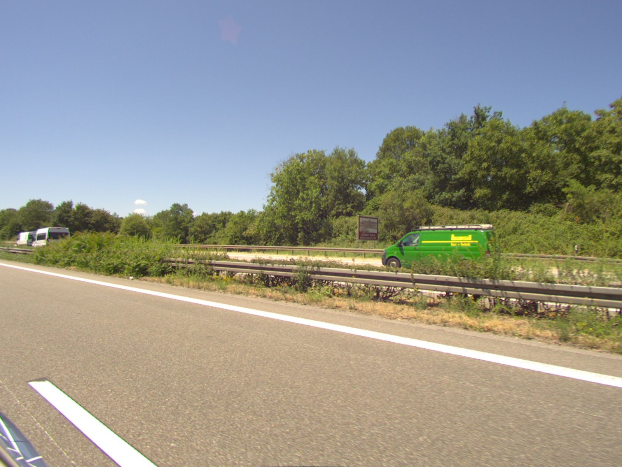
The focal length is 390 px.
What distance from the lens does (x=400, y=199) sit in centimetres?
3352

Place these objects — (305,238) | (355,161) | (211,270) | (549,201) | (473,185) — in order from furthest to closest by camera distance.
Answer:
(355,161) → (305,238) → (473,185) → (549,201) → (211,270)

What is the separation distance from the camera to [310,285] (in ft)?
32.9

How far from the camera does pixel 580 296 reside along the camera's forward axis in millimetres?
6146

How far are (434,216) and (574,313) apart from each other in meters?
28.4

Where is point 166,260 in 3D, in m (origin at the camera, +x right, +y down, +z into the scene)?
(-5.44, 0.98, 14.66)

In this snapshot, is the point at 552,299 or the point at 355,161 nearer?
the point at 552,299

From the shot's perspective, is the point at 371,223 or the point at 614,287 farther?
the point at 371,223

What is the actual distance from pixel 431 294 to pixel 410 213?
28.6m

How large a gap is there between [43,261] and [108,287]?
13.6 meters

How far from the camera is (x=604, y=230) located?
2463cm

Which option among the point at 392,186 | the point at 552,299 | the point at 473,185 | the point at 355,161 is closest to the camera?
the point at 552,299

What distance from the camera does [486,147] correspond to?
106 ft

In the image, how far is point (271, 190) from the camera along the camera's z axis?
55815 millimetres

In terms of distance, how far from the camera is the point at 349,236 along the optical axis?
4122cm

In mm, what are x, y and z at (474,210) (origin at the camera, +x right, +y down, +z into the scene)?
(13642, -1859, 32321)

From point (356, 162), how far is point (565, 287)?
1884 inches

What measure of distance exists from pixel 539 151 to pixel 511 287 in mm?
28920

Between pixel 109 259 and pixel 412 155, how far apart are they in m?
34.5

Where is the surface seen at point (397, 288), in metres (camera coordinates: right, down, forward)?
(1.87, 1.16, 8.40)

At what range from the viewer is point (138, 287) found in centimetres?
1176

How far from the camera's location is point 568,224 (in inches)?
1032
